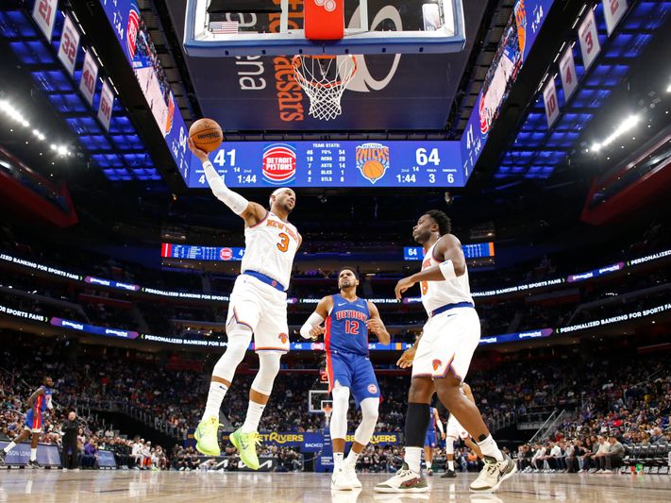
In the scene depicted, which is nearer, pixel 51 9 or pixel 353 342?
pixel 353 342

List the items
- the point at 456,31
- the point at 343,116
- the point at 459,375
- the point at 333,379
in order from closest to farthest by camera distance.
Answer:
the point at 459,375 → the point at 333,379 → the point at 456,31 → the point at 343,116

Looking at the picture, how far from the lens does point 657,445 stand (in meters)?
15.6

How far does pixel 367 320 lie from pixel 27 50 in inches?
636

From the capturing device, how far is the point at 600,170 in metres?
29.0

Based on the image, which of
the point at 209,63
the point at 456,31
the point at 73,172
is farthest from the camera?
the point at 73,172

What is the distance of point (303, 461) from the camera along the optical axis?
23106 millimetres

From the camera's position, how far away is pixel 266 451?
77.8ft

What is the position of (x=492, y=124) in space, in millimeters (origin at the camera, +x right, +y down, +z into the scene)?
(4338, -3527, 15977)

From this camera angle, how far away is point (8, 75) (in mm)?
21281

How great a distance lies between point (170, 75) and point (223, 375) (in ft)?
56.1

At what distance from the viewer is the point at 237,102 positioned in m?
18.7

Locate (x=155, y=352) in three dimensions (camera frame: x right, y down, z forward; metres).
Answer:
(-11.72, 6.57, 37.73)

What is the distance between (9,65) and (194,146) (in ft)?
62.4

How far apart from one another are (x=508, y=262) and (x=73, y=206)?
27.3 metres

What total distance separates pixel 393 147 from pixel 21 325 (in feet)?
76.3

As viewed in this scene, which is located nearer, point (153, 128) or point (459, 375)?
point (459, 375)

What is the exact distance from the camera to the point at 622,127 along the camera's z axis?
81.8 ft

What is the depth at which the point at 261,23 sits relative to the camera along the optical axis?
7509mm

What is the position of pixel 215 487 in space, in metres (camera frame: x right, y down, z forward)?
(-0.99, 1.95, 4.79)

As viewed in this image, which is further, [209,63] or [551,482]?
[209,63]

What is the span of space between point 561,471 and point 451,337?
16.2 metres

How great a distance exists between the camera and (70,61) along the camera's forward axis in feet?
50.1
